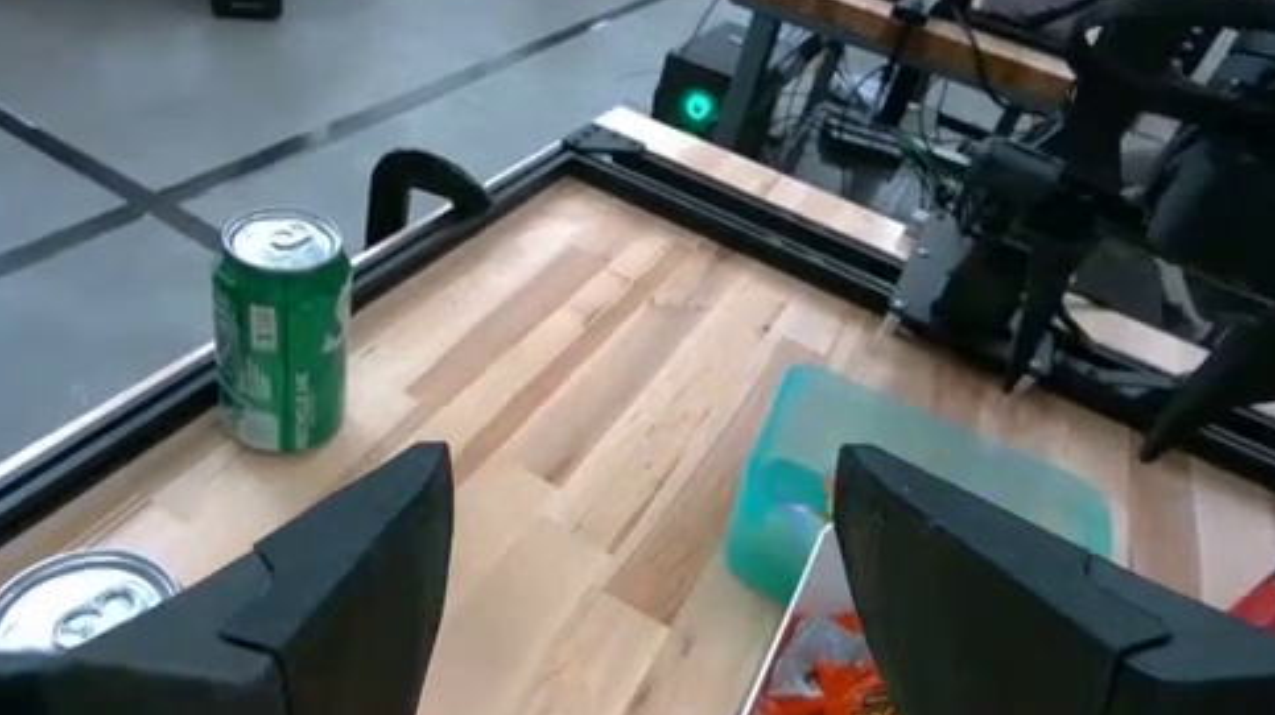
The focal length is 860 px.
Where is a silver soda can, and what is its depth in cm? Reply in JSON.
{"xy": [85, 592], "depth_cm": 25.0}
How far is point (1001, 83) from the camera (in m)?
1.493
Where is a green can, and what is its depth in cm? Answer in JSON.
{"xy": [286, 267], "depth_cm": 38.8}
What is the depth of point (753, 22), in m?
1.802
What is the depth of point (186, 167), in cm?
231.5
